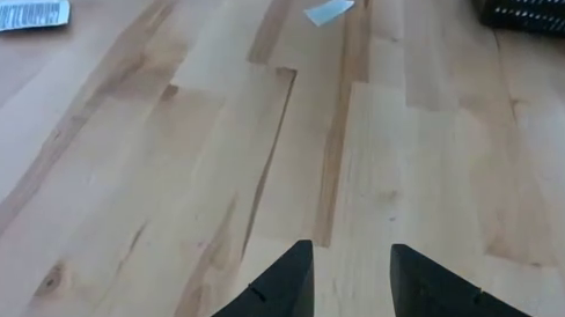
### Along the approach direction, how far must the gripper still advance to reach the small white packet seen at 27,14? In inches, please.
roughly 9.0 in

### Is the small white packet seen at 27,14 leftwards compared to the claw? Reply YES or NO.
YES

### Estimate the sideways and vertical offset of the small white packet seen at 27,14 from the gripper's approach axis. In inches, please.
9.7 in left, 3.5 in up

